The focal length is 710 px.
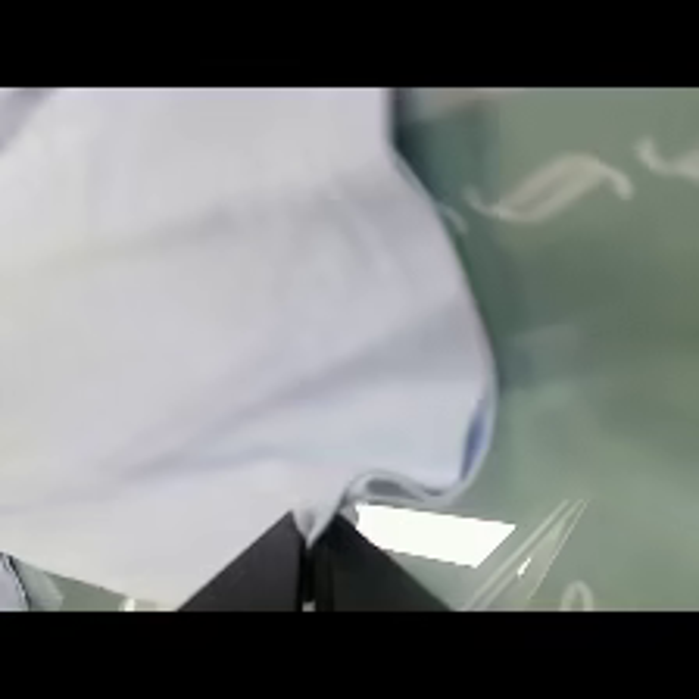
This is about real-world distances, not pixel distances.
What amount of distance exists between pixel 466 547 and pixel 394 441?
36mm

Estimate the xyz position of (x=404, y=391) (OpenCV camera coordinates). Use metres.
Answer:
(0.028, 0.001, 0.196)

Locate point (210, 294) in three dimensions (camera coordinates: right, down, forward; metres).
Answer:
(-0.030, -0.030, 0.228)

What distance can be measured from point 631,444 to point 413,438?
6.0 centimetres

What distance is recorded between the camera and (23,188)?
0.900 feet

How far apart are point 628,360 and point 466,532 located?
7.3cm

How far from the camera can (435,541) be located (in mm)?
210

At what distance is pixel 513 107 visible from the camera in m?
0.143

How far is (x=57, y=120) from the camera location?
24.4 centimetres

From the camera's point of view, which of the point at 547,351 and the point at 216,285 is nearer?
the point at 547,351

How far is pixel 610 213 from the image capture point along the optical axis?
0.139 m

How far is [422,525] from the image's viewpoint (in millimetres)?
212

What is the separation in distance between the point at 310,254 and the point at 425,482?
7.2 cm

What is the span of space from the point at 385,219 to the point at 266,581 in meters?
0.091

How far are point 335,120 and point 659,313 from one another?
8.6 cm

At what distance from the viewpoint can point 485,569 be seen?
20.1 cm

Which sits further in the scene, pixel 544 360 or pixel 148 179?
pixel 148 179

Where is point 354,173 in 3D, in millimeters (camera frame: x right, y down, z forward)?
(12, -53, 175)

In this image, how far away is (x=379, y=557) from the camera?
0.515ft

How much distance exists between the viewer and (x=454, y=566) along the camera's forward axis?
0.209 meters

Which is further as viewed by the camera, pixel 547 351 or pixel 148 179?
pixel 148 179
